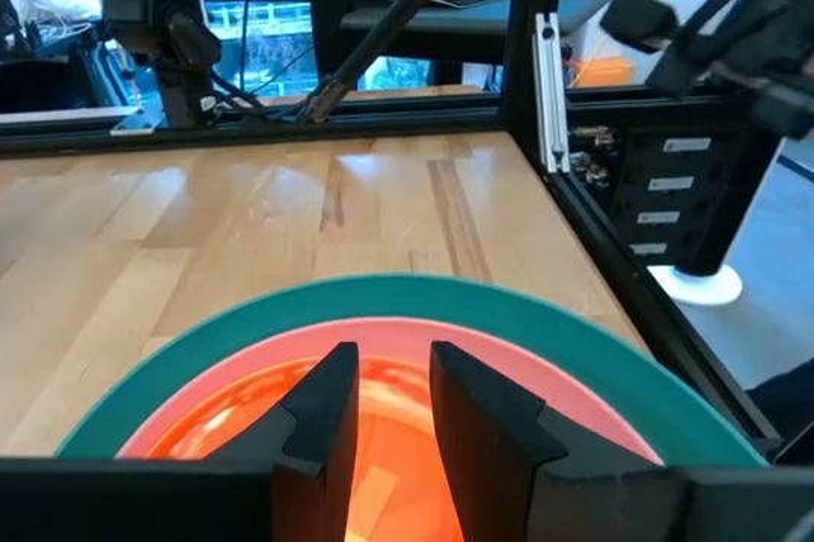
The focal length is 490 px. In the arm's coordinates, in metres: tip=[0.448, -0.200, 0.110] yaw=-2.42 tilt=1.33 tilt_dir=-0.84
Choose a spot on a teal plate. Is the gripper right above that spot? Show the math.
Teal plate: pixel (692, 437)
Spot straight below the gripper: below the picture
Gap right in the picture ~ 0.120 m
Gap up in the picture ~ 0.041 m
Picture right, in the arm's axes = (cos(yaw), sin(yaw)) = (cos(-2.42), sin(-2.42)) = (-0.751, -0.661)
Picture up, in the arm's axes = (-sin(yaw), cos(yaw)) = (0.661, -0.751)
Move = gap right * picture right + gap up * picture up = 0.120 * (-0.751, -0.661) + 0.041 * (0.661, -0.751) = (-0.063, -0.110) m
Target = tip + move = (0.448, -0.200) + (-0.063, -0.110) = (0.385, -0.310) m
Distance to move = sqrt((-0.063)**2 + (-0.110)**2) = 0.127 m
Lined up (within 0.02 m)? 0.127 >= 0.02, so no
